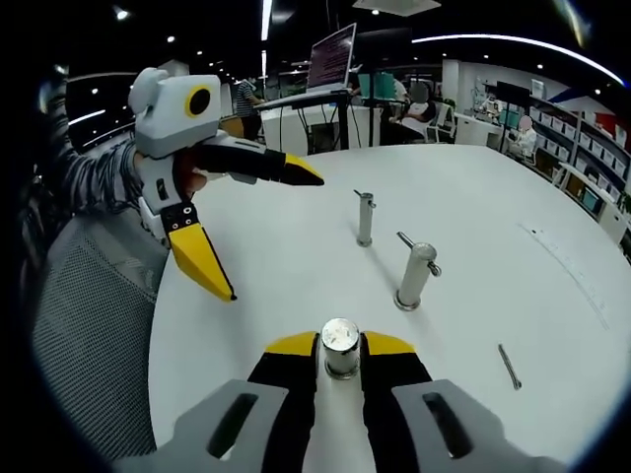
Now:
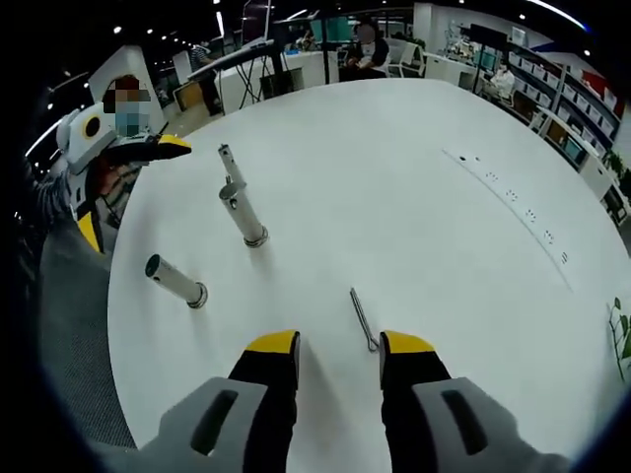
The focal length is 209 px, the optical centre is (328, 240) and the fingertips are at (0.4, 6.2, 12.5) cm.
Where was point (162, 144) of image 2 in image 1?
[289, 164]
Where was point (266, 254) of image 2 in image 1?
[420, 317]
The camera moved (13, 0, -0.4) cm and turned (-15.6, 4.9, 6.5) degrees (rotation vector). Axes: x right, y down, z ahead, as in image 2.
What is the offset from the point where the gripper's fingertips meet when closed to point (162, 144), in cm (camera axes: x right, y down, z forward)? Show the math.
In image 1: (289, 164)
Lens distortion: too large to triangulate
Depth by eye ≈ 16.4 cm
Right of the camera ≈ -19.2 cm
Down from the camera ≈ -11.1 cm
From the fingertips = (right, down, depth) - fingertips = (-19.2, -11.1, 16.4) - (0.4, 6.2, 12.5) = (-19.6, -17.3, 3.9) cm
Would closing now pinch that exact spot? no
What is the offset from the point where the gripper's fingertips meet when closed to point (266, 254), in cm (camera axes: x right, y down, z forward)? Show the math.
In image 1: (420, 317)
Lens distortion: too large to triangulate
Depth by eye ≈ 18.6 cm
Right of the camera = (x - centre x) · depth / focal length = (266 - 328) · 18.6 / 209 = -5.5 cm
Down from the camera = (y - centre y) · depth / focal length = (254 - 240) · 18.6 / 209 = 1.2 cm
From the fingertips = (right, down, depth) - fingertips = (-5.5, 1.2, 18.6) - (0.4, 6.2, 12.5) = (-5.9, -5.0, 6.1) cm
Would closing now pinch that exact spot? no
